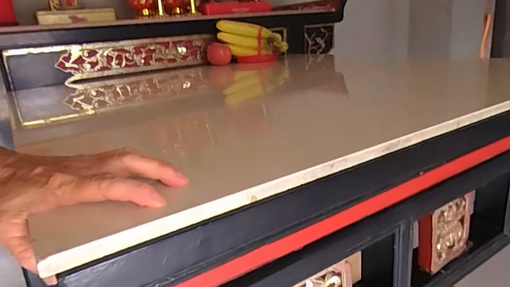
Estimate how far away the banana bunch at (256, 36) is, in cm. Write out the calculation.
Edges: (216, 36), (288, 45)
Real size: about 24.0 cm
Size in the image = sqrt((288 - 216)^2 + (45 - 36)^2) = 73 px
Focal length: about 380 px
Distance = focal length * real size / size in the image = 380 * 24.0 / 73 = 124.9 cm
